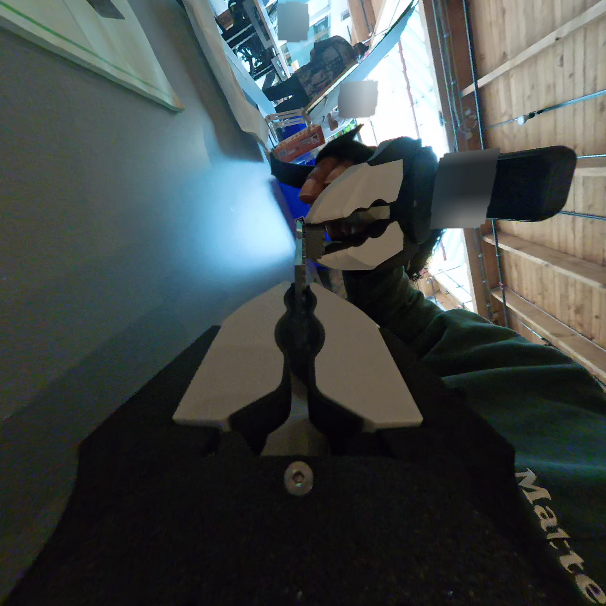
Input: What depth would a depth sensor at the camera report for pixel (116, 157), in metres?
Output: 0.156 m
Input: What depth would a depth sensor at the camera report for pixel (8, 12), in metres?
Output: 0.118 m
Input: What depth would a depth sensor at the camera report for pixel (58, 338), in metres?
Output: 0.098 m
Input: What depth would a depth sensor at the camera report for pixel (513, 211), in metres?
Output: 0.180 m
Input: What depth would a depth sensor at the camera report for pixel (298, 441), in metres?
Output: 0.256 m
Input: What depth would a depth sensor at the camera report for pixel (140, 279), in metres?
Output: 0.143 m
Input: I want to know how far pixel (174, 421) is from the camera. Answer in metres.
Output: 0.063 m
